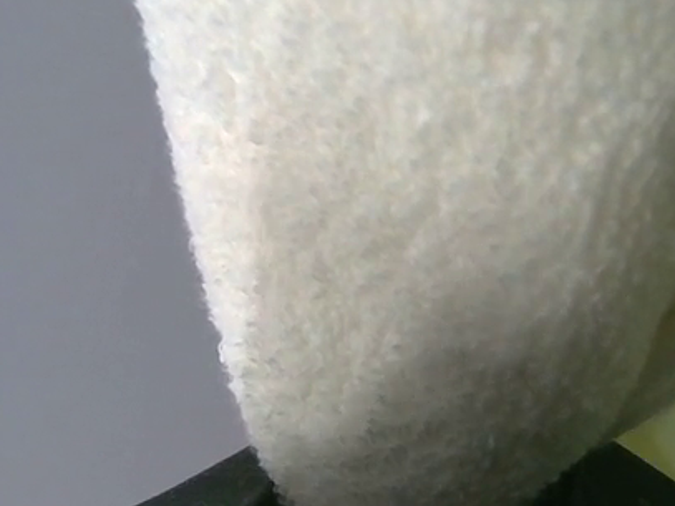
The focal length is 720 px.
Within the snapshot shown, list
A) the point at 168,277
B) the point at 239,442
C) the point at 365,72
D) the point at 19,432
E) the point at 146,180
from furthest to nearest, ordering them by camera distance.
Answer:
the point at 239,442, the point at 19,432, the point at 168,277, the point at 146,180, the point at 365,72

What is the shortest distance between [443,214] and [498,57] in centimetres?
1.6

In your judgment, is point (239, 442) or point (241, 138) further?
point (239, 442)

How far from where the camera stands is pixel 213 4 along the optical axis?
0.071m

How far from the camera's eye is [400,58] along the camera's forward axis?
0.067 meters

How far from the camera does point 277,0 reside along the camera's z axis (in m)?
0.069

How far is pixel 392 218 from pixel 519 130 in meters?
0.015

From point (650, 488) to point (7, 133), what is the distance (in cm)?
22.2

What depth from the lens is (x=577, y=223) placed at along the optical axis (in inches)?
2.71

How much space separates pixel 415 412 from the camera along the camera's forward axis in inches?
3.16

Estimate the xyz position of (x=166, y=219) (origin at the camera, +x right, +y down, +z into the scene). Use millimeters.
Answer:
(-60, -11, 280)

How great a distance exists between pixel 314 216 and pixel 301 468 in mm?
33

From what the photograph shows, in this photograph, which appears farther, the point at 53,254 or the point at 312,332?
the point at 53,254

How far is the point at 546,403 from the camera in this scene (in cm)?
8.0

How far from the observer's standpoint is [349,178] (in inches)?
2.86

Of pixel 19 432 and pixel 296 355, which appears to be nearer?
pixel 296 355

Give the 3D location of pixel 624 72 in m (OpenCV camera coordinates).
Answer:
(0.026, -0.017, 0.063)

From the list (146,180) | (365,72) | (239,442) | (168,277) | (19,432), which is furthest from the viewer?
(239,442)

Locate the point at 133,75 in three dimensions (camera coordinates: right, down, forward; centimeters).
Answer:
(-6.1, -5.4, 24.3)

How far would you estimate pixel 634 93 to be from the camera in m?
0.064

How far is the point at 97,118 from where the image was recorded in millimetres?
248
